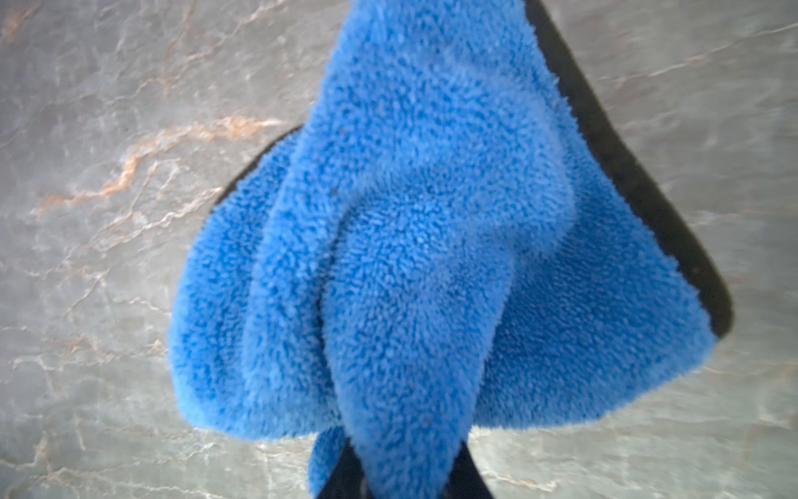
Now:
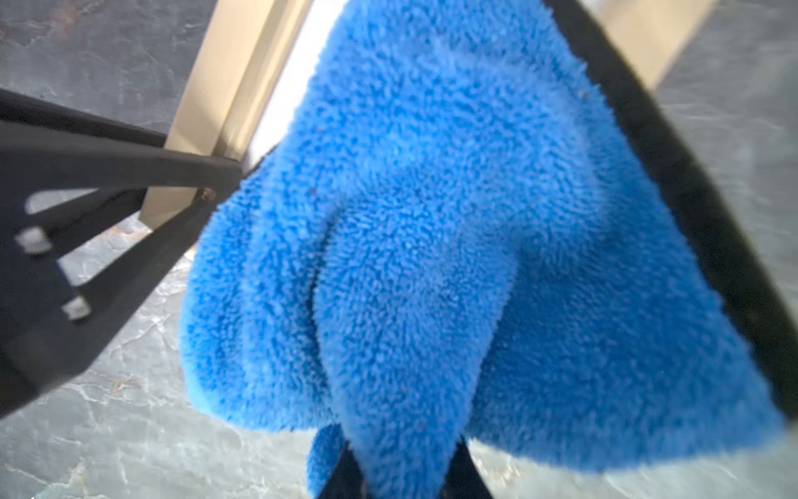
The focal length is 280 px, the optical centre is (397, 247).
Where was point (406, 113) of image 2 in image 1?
moved
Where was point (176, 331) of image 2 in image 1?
[114, 285]
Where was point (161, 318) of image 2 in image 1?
[102, 273]
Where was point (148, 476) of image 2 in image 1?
[101, 440]
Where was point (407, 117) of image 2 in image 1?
moved
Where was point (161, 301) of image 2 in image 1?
[100, 258]
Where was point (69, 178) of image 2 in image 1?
moved
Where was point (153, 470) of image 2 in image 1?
[105, 432]
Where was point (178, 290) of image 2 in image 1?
[113, 245]
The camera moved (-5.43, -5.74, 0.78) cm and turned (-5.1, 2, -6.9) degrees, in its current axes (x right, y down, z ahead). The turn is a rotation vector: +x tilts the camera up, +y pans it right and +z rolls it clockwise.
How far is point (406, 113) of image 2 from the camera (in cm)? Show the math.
Match in image 1: it moved, so can't triangulate
Depth by eye ≈ 5.9 cm
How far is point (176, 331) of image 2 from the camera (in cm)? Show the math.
Match in image 1: (114, 285)
Lens distortion: small
Without the rotation = (114, 285) rotated by (5.1, -2, 6.9) degrees = (93, 225)
Disparity in y = 225 - 331 = -106 px
Pixels from centre = 225 - 247 = -22 px
Depth = (focal length * move down - pixels from centre * move ahead) / disparity = (280 * (-5.74) - (-22) * 0.78) / (-106) = (-1607.2 - (-17.16)) / (-106) = -1590.04 / (-106) = 15.0 cm
